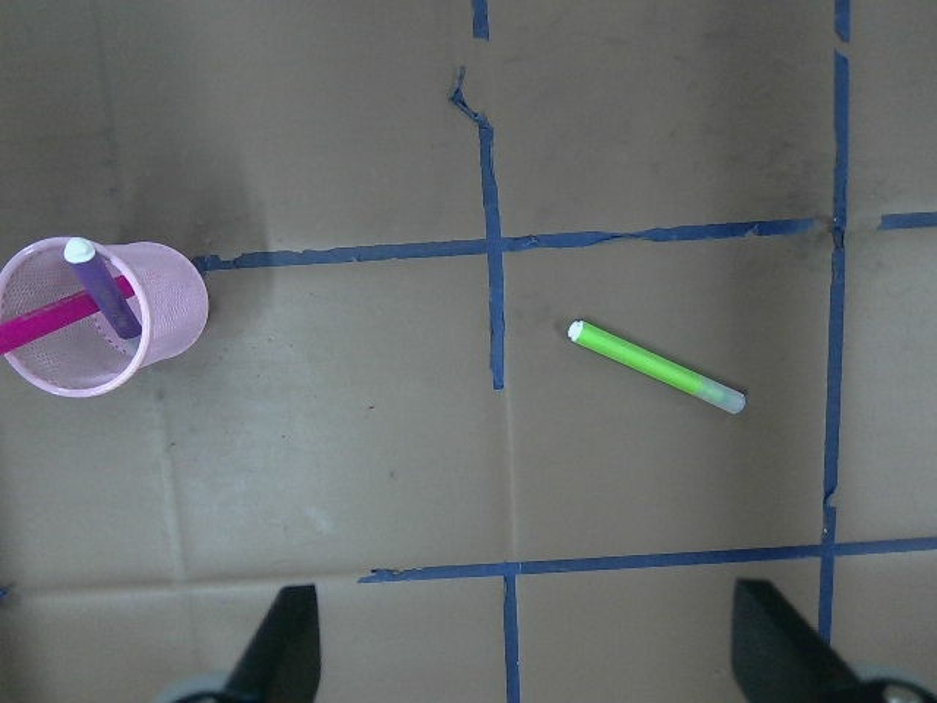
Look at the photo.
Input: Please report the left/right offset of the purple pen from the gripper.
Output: left by 215 mm
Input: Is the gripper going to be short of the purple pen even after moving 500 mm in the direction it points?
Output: no
